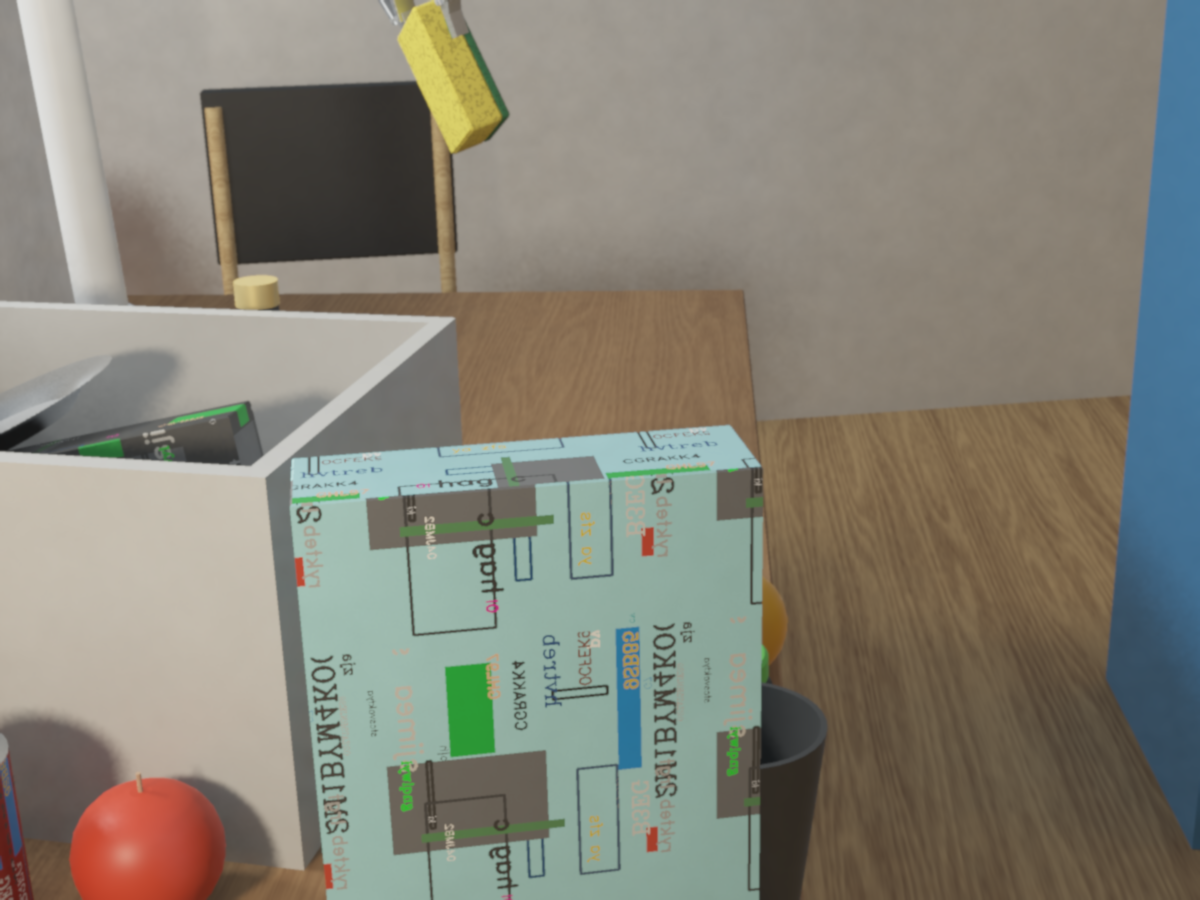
The sponge at (x=452, y=79) is less than 0.6 meters from camera, true? Reply YES or NO.
NO
Tell me the distance from the viewpoint to pixel (x=625, y=8). Use a full sentence.
The estimated depth of pixel (x=625, y=8) from the camera is 3.32 meters.
Which is more close to camera, pixel (x=734, y=177) or pixel (x=23, y=655)? Use a full sentence.
Comparing pixel (x=734, y=177) and pixel (x=23, y=655), the smaller distance from the camera belongs to pixel (x=23, y=655).
How far does pixel (x=812, y=674) lie from the point of view of this shot? Use a full sentence.
The camera sees pixel (x=812, y=674) at a depth of 2.49 meters.
How far away does pixel (x=586, y=395) sit from the point where this was shot? Use a full sentence.
Along the camera's viewing axis, pixel (x=586, y=395) is 1.61 meters out.
How far off is pixel (x=200, y=879) from whoever took this picture? Use a full sentence.
The range from the camera to pixel (x=200, y=879) is 0.78 meters.
How far apart, point to point, are the sponge at (x=452, y=79) and pixel (x=23, y=655)? Use a full sentence.
A string stretched from the sponge at (x=452, y=79) to pixel (x=23, y=655) would measure 0.54 meters.
Please tell me the depth of pixel (x=868, y=635) as seen from the camera. Use a full sentence.
Seen from the camera, pixel (x=868, y=635) lies at a depth of 2.62 meters.
